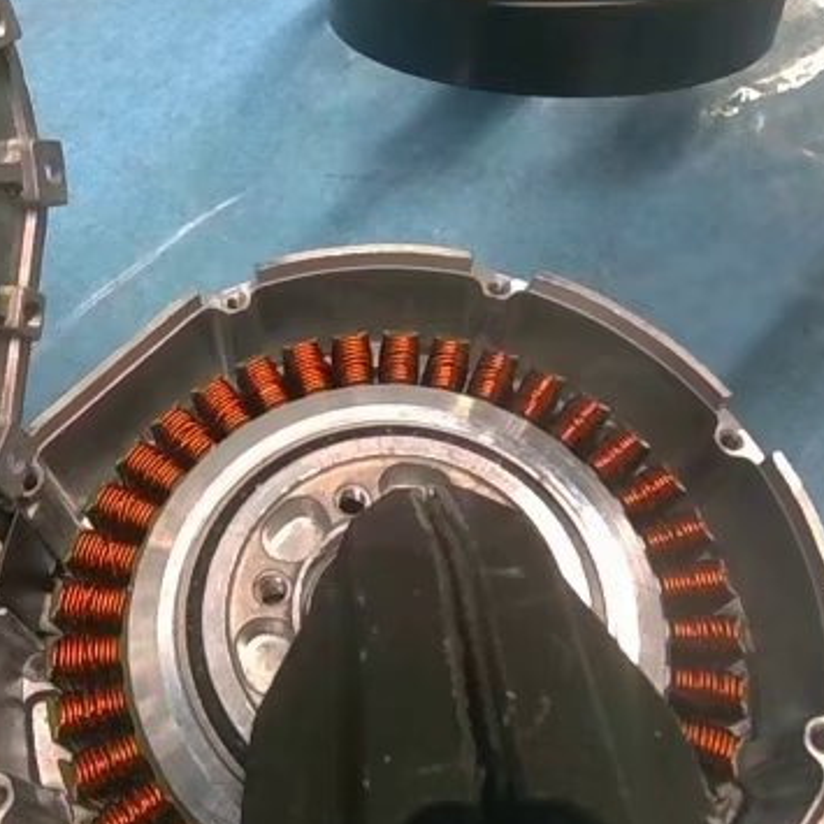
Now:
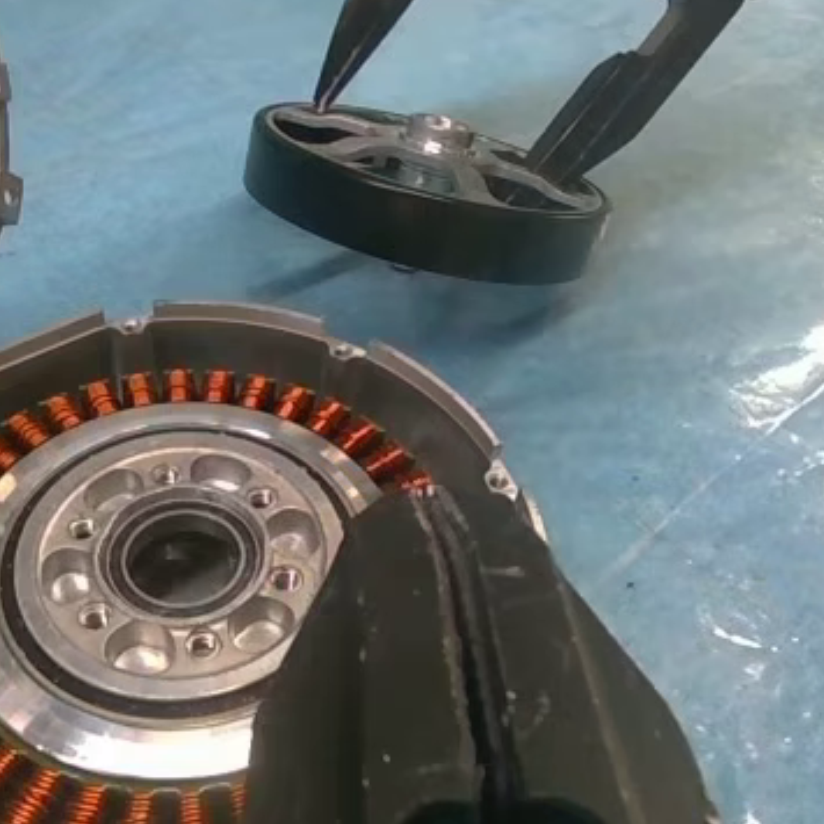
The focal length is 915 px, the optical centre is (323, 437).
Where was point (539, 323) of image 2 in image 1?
[645, 143]
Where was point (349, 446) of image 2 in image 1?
[532, 412]
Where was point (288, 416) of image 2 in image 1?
[450, 383]
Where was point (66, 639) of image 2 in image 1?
hidden
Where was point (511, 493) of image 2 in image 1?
[754, 455]
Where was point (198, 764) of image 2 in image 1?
out of view
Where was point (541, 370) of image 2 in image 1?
[662, 206]
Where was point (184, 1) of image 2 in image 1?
out of view
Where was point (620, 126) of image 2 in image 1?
out of view
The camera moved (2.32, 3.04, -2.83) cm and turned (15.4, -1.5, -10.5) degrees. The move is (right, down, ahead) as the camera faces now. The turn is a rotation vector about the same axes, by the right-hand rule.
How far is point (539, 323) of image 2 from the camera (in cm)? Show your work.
Same point in image 1: (645, 143)
Lens distortion: small
Corrected for the turn = (645, 143) rotated by (-15.4, 1.5, 10.5) degrees = (684, 458)
Parallax in x = 684 - 539 = 145 px
Pixels from centre = 684 - 323 = 361 px
Depth = (focal length × move right - pixels from centre × move ahead) / parallax = (915 × 2.32 - 361 × (-2.83)) / 145 = (2122.8 - (-1021.63)) / 145 = 3144.43 / 145 = 21.7 cm
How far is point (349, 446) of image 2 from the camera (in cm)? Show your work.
Same point in image 1: (532, 412)
Lens distortion: small
Corrected for the turn = (532, 412) rotated by (-15.4, 1.5, 10.5) degrees = (543, 705)
Parallax in y = 705 - 446 = 259 px
Pixels from centre = 705 - 437 = 268 px
Depth = (focal length × move down - pixels from centre × move ahead) / parallax = (915 × 3.04 - 268 × (-2.83)) / 259 = (2781.6 - (-758.44)) / 259 = 3540.04 / 259 = 13.7 cm
